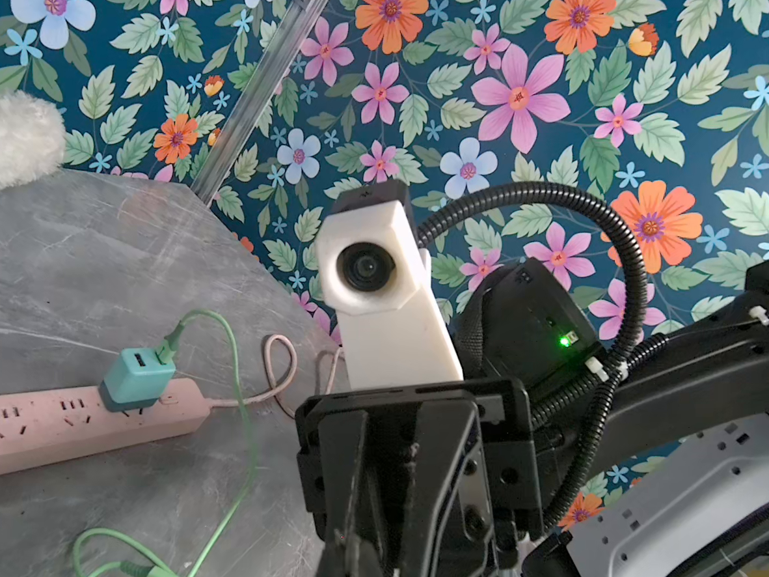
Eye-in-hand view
**Estimate the teal charger near column 136, row 378's real width, not how big it looks in the image.
(1) 2.5 cm
(2) 4.5 cm
(3) 1.4 cm**
2

**Checking: how far is the teal charger near column 136, row 378 from the pink power strip near column 15, row 431?
(1) 7.8 cm
(2) 4.6 cm**
1

**What depth does the camera see the teal charger near column 136, row 378 at?
(1) 9.4 cm
(2) 33.1 cm
(3) 17.6 cm
(4) 61.9 cm**
2

